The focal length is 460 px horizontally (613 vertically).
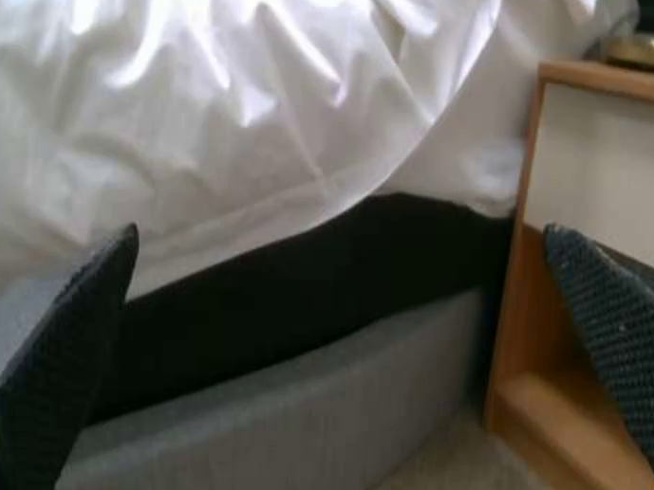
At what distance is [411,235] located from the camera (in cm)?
61.4

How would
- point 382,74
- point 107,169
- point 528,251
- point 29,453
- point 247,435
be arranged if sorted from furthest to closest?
1. point 528,251
2. point 247,435
3. point 382,74
4. point 107,169
5. point 29,453

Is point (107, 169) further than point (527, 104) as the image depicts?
No

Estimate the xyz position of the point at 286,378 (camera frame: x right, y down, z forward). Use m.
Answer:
(-0.051, 0.126, 0.577)

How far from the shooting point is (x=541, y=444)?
0.708m

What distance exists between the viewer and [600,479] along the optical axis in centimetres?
65.0

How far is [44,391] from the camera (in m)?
0.081

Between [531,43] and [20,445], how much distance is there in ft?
2.138

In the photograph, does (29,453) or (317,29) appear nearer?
(29,453)

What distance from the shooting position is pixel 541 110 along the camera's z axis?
622 mm

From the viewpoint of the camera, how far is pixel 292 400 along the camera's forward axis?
581mm

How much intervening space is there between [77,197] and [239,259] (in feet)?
0.579

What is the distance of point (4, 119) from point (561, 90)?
605 millimetres

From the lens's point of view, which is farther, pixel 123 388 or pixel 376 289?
pixel 376 289

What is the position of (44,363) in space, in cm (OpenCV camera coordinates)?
(-5.1, 1.6, 8.0)

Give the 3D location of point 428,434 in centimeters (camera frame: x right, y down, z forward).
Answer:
(17.0, 23.8, 78.5)

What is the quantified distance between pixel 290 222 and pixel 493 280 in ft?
1.479

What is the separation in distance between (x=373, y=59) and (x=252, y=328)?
0.849 feet

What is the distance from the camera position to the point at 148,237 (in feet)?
1.246

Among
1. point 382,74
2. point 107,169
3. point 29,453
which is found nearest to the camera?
point 29,453

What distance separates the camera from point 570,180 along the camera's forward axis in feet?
1.987

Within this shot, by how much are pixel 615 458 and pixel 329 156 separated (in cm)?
55.6

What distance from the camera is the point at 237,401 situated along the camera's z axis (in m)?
0.540
